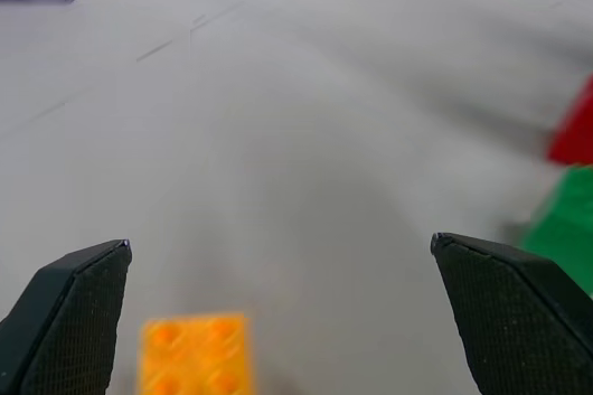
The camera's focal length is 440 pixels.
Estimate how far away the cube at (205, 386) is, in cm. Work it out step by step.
Real size ≈ 3.2 cm
Edge pixels: (138, 392), (253, 382)
Size in the image = √((253 − 138)² + (392 − 382)²) = 115 px
Depth = focal length × real size ÷ size in the image = 440 × 3.2 ÷ 115 = 12.2 cm
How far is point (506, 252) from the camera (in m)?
0.080
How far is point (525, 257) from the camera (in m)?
0.076
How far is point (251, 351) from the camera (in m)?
0.160
